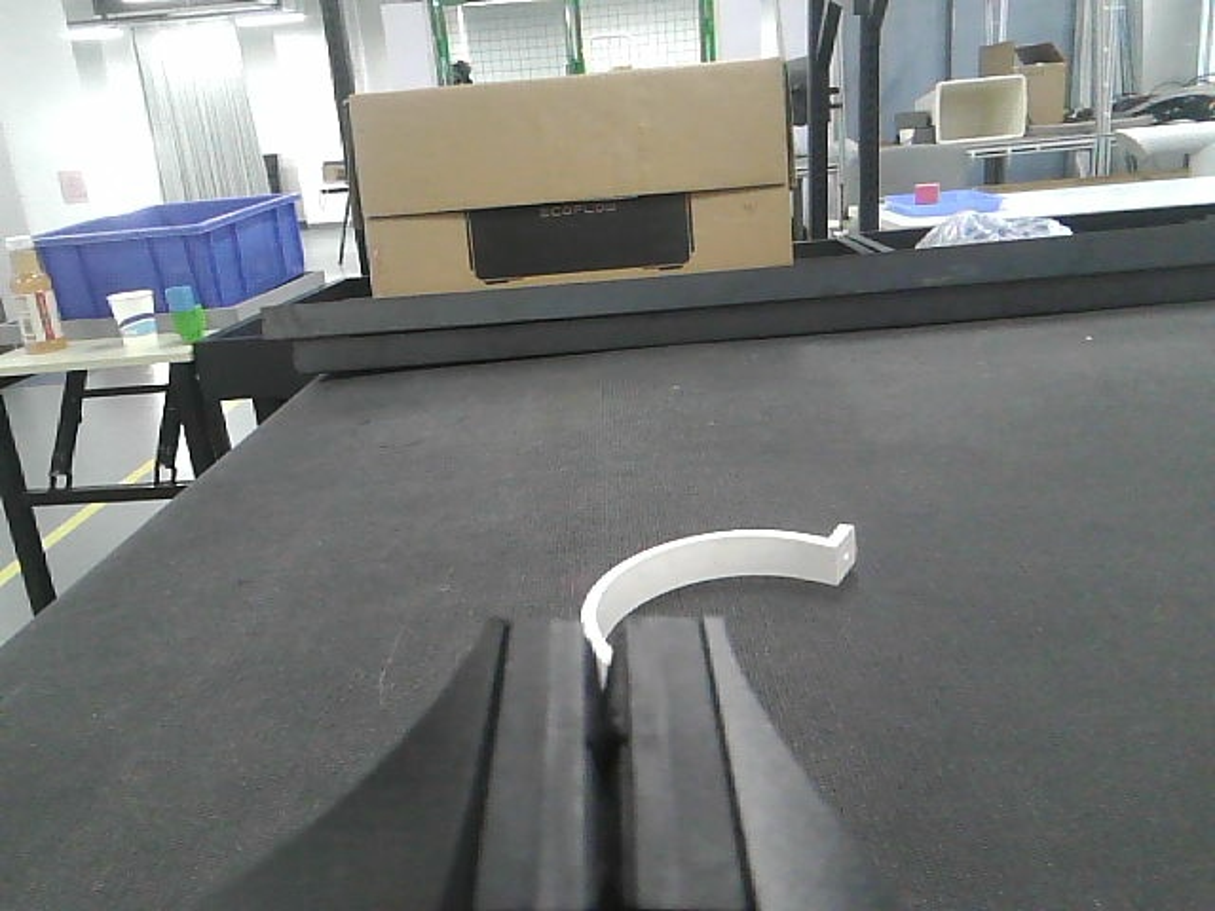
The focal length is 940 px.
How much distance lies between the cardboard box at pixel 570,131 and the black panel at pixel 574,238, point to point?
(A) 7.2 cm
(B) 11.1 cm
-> B
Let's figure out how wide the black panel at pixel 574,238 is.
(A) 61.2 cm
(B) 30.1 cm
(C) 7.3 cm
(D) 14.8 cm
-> C
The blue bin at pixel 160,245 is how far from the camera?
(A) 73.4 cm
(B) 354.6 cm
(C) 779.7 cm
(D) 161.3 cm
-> D
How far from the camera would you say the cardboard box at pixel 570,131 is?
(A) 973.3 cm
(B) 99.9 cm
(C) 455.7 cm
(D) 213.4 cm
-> B
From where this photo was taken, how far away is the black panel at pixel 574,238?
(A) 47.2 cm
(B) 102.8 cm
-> B
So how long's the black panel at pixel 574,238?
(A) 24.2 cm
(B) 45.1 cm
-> A
